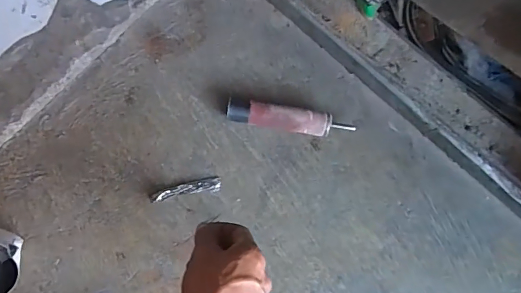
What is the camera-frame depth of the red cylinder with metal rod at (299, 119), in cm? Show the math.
Opposite edges: (226, 109), (356, 130)
True span parallel to the image plane ≈ 17.6 cm
Span in pixels = √((356 − 226)² + (130 − 109)²) = 132 px
Focal length ≈ 390 px
Distance from the camera = focal length × true span / span in pixels = 390 × 17.6 / 132 = 52.0 cm
